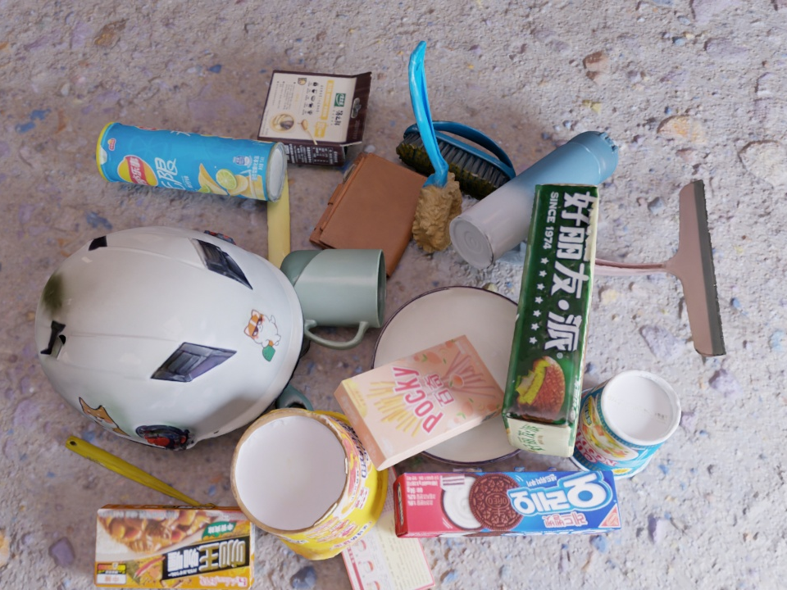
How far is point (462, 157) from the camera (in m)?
0.852
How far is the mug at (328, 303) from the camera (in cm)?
80.0
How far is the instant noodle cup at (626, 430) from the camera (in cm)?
72.5
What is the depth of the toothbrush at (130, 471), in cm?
77.3
